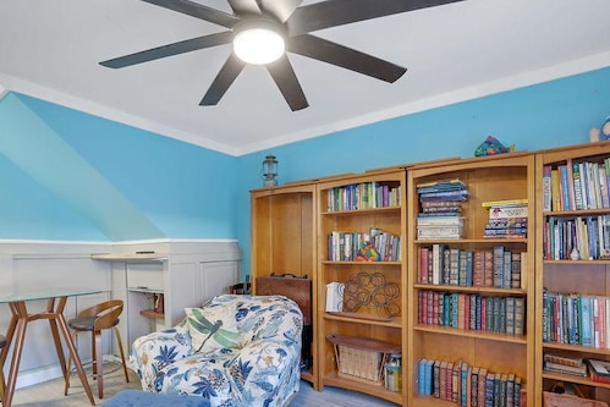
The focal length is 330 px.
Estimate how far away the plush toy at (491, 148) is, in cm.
220.9
